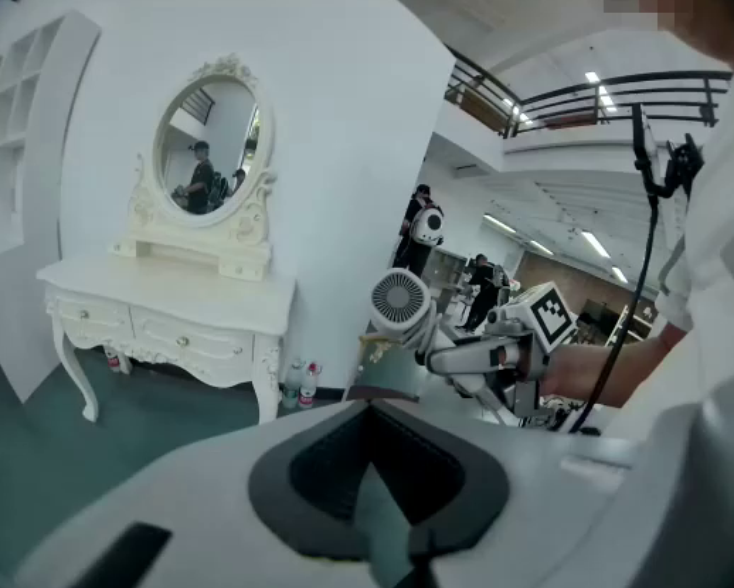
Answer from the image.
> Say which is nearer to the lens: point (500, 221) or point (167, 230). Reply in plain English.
I'd say point (167, 230).
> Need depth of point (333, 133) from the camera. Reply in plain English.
Point (333, 133) sits about 75.6cm away.
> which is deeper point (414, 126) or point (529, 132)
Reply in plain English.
I think point (529, 132).
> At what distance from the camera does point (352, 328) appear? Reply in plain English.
I'd estimate 109.6cm.
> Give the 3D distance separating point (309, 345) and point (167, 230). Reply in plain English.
That's roughly 85.8cm.
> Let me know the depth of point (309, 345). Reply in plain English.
About 106.9cm from the camera.
